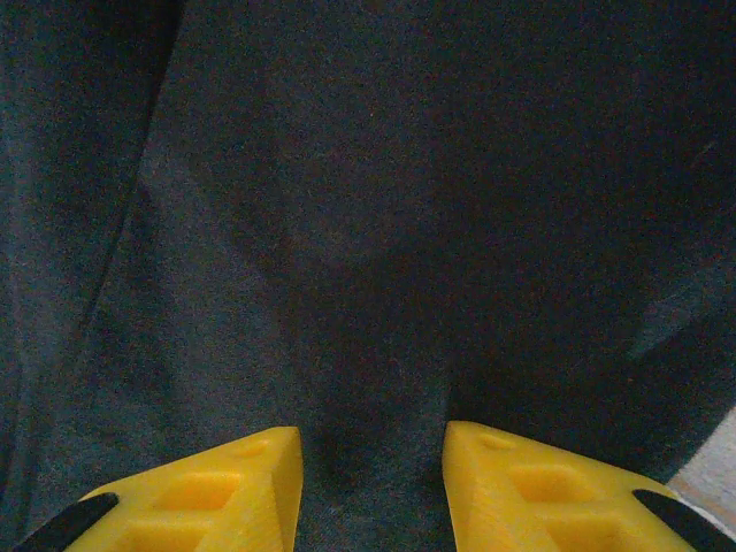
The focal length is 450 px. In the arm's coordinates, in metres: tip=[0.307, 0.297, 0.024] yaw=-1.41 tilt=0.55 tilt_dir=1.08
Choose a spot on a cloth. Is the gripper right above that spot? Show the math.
Cloth: at (363, 224)
Spot straight below the gripper: (379, 440)
Offset right in the image ≈ -0.003 m
Offset up in the image ≈ 0.046 m
Image right, in the arm's axes = (cos(yaw), sin(yaw)) = (cos(-1.41), sin(-1.41)) = (0.160, -0.987)
Image up, in the arm's axes = (-sin(yaw), cos(yaw)) = (0.987, 0.160)
Move = offset right × image right + offset up × image up = -0.003 × (0.160, -0.987) + 0.046 × (0.987, 0.160) = (0.045, 0.010) m
Goal = tip + move = (0.307, 0.297) + (0.045, 0.010) = (0.352, 0.307) m
Length of the move = √(0.045² + 0.010²) = 0.046 m
Lined up (within 0.02 m)? 0.046 ≥ 0.02, so no
